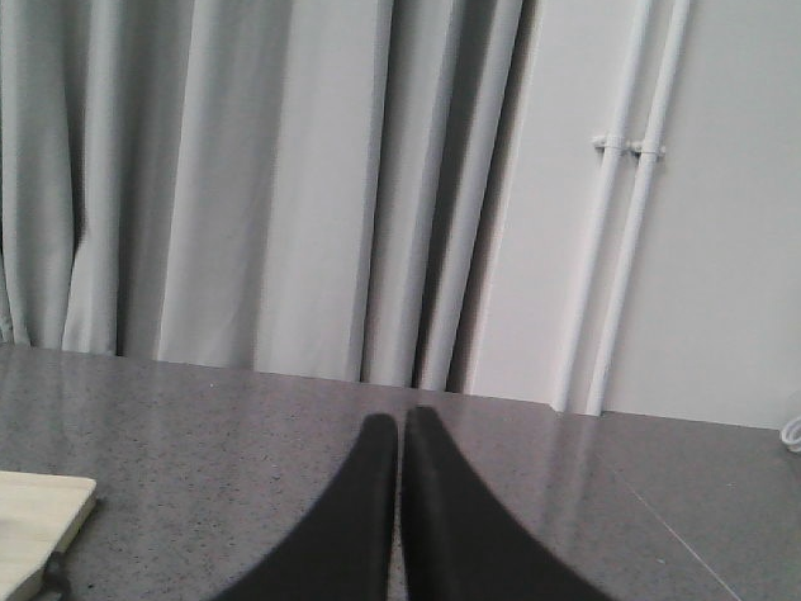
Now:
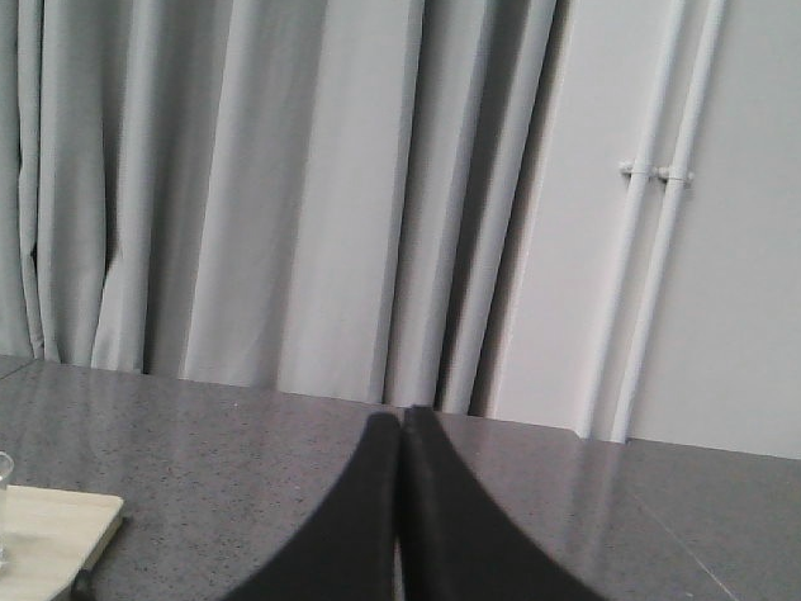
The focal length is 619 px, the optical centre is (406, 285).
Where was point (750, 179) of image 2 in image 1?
[723, 153]
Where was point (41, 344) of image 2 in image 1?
[9, 327]
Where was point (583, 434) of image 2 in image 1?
[559, 407]
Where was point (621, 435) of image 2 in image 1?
[596, 408]
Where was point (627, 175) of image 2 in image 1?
[601, 149]
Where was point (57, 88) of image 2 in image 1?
[18, 62]
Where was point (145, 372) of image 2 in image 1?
[117, 353]
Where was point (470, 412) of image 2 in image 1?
[448, 389]
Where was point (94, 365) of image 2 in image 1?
[65, 348]
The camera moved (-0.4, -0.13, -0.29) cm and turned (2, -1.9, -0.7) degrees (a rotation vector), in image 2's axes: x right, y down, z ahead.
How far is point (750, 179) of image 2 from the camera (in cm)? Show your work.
Same point in image 1: (723, 153)
Lens distortion: small
Corrected for the turn = (723, 153) rotated by (-2, 1.9, 0.7) degrees = (749, 177)
Parallax in y = 177 − 179 = -2 px, too small to triangulate
Depth by eye ≈ 78.3 cm
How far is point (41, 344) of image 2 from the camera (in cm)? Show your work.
Same point in image 1: (9, 327)
Lens distortion: small
Corrected for the turn = (9, 327) rotated by (-2, 1.9, 0.7) degrees = (36, 343)
Parallax in x = 36 − 41 = -5 px, too small to triangulate
Depth by eye ≈ 73.8 cm
